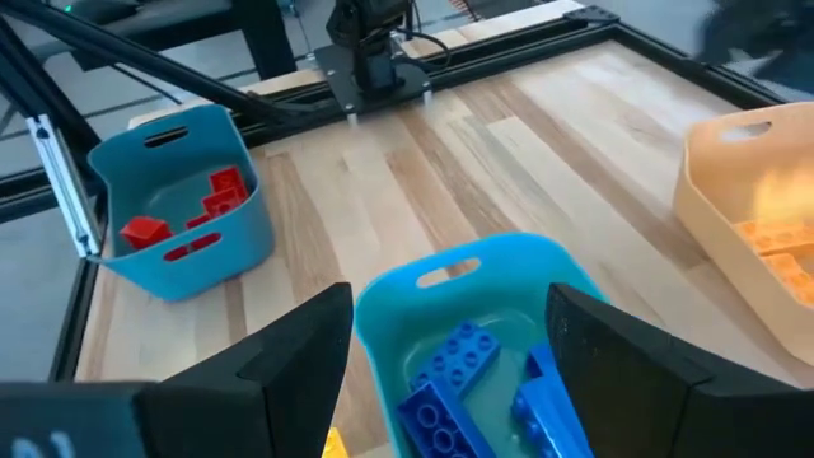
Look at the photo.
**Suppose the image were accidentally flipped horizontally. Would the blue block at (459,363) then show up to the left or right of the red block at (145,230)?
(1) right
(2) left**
2

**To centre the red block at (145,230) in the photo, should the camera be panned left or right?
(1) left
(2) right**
1

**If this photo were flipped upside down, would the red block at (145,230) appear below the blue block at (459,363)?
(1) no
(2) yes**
2

